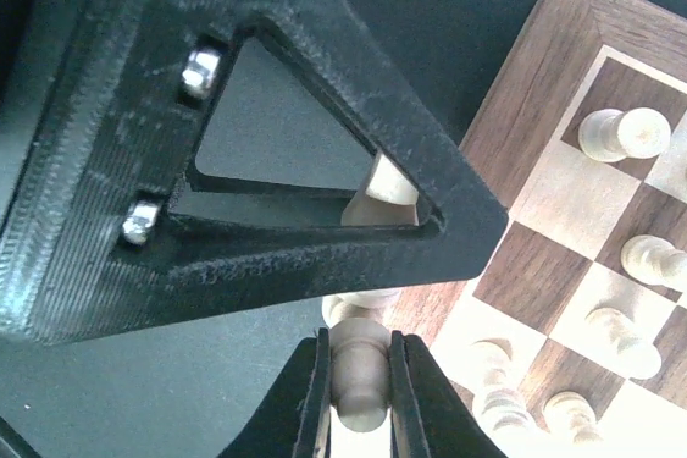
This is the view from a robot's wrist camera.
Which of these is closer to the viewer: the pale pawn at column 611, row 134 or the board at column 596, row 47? pale pawn
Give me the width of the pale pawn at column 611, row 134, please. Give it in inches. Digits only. 0.5
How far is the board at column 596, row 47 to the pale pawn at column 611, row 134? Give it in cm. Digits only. 3.8
